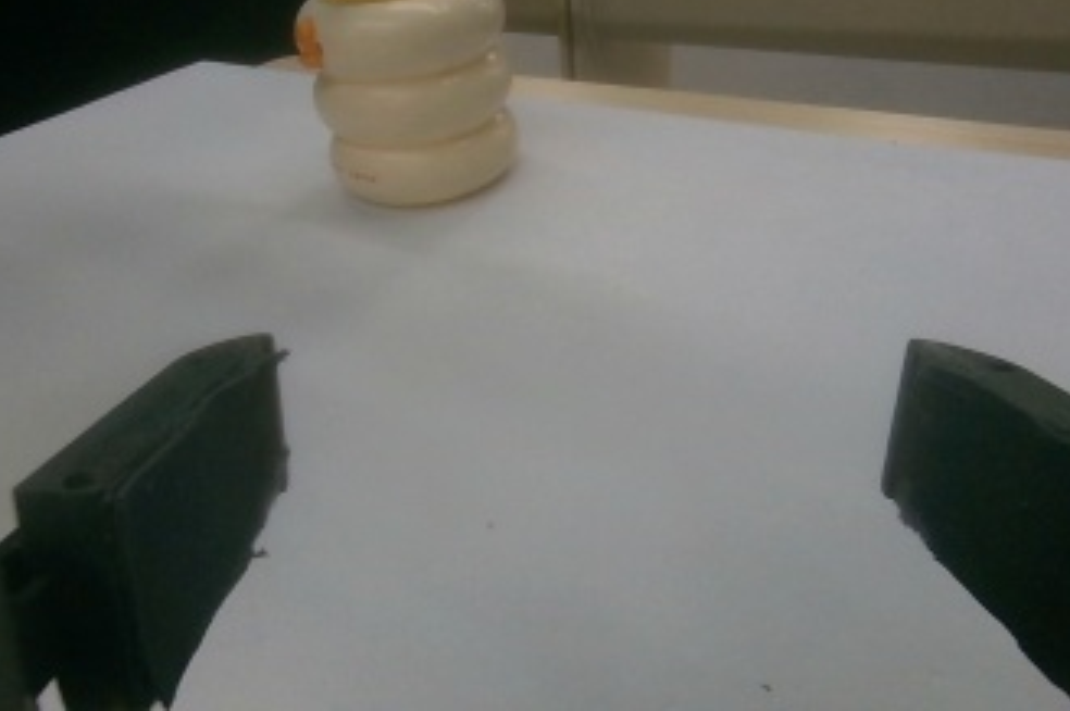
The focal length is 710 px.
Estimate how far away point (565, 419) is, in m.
0.235
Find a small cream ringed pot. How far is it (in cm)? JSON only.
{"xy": [396, 34], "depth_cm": 31.1}
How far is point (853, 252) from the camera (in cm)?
29.8
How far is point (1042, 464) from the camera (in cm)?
7.2
